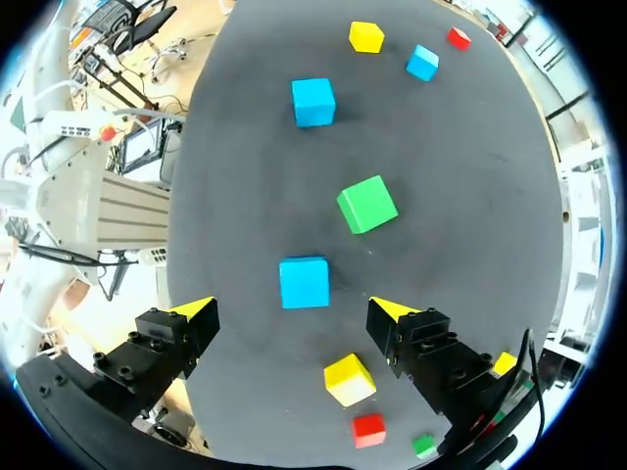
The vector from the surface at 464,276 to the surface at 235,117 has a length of 26.1 centimeters.
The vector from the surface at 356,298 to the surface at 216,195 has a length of 14.0 centimeters.
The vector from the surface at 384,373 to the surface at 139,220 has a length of 54.3 centimeters.
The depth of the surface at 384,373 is 14.6 centimeters.
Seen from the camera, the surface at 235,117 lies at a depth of 16.4 centimeters.
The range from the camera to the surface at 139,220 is 38.6 centimeters.
